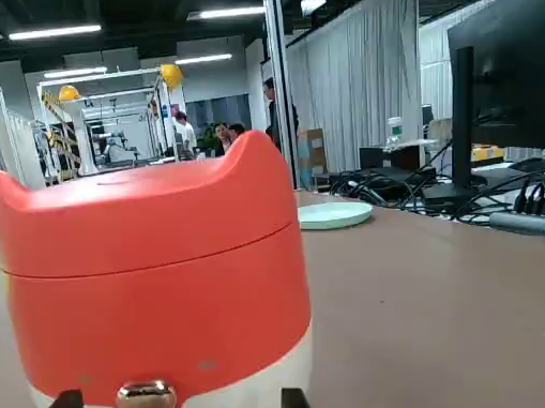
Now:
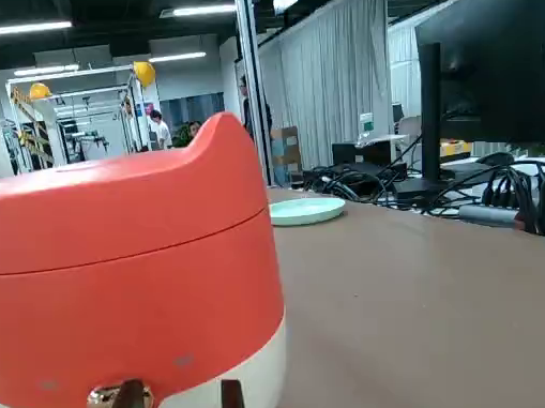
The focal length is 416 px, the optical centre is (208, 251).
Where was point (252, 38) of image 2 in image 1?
[280, 42]
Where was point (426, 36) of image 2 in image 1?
[459, 39]
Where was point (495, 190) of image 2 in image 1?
[528, 197]
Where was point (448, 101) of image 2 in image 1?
[480, 105]
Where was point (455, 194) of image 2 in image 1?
[486, 200]
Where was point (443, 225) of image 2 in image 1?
[473, 232]
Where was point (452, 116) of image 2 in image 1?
[485, 120]
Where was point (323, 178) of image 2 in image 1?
[350, 182]
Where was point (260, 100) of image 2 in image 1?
[287, 103]
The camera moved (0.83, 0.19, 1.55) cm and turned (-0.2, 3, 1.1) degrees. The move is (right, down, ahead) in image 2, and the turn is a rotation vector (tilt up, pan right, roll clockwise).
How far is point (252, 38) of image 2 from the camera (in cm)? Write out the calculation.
Same point in image 1: (280, 42)
Lens distortion: small
With the camera's turn undone = (280, 42) rotated by (0.2, -3, -1.1) degrees = (254, 41)
Disparity in y = 41 - 38 = 3 px, too small to triangulate
Depth ≈ 126.3 cm
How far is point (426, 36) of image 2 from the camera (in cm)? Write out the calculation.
Same point in image 1: (459, 39)
Lens distortion: small
With the camera's turn undone = (459, 39) rotated by (0.2, -3, -1.1) degrees = (427, 39)
Disparity in y = 39 - 36 = 3 px, too small to triangulate
Depth ≈ 102.1 cm
